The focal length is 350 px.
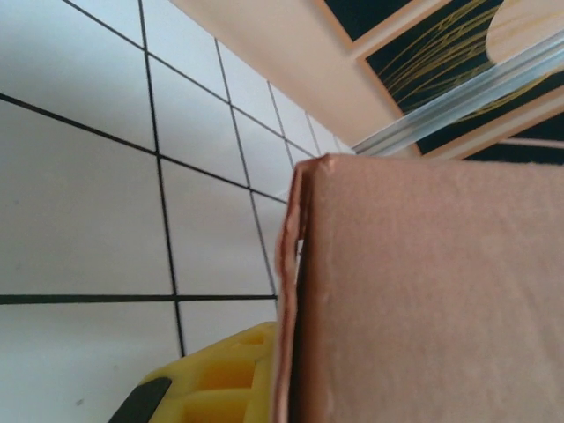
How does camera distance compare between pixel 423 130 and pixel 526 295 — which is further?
pixel 423 130

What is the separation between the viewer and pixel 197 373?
2.60 inches

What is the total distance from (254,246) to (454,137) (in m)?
0.56

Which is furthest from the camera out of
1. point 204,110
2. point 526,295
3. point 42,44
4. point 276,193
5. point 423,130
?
point 423,130

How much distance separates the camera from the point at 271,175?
366 mm

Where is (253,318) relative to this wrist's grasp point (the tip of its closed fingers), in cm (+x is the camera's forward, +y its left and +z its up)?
(15.6, 2.1, -4.1)

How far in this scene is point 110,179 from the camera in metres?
0.20

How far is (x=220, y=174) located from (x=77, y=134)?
0.384 feet

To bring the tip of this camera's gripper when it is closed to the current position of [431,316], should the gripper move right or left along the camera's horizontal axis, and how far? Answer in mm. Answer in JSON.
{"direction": "right", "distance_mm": 25}

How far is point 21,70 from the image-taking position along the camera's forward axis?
183 millimetres

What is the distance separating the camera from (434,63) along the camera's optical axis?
1.887 feet

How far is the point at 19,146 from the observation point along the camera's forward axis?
0.17 metres

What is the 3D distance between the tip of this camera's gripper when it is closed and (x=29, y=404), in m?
0.11

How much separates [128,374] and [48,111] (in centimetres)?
14.3

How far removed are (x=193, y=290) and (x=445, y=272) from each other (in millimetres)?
178

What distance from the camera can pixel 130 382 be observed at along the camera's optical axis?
0.531 feet

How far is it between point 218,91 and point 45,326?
10.59 inches

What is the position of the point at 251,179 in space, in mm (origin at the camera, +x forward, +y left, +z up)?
(329, 27, 32)

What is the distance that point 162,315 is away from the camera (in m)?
0.19

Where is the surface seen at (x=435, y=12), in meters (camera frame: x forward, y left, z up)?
(0.482, -0.217, 0.281)

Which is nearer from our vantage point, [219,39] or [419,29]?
[219,39]

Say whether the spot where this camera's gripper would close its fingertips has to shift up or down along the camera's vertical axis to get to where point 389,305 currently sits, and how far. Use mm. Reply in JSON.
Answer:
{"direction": "up", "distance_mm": 18}

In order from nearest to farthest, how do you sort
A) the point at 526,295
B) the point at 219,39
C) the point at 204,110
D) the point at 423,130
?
the point at 526,295 → the point at 204,110 → the point at 219,39 → the point at 423,130

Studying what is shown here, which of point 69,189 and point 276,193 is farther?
point 276,193

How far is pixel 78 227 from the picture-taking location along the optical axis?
0.566 feet

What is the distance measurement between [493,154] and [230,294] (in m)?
0.60

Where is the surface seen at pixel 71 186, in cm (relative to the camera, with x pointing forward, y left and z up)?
(17.9, 10.8, 1.4)
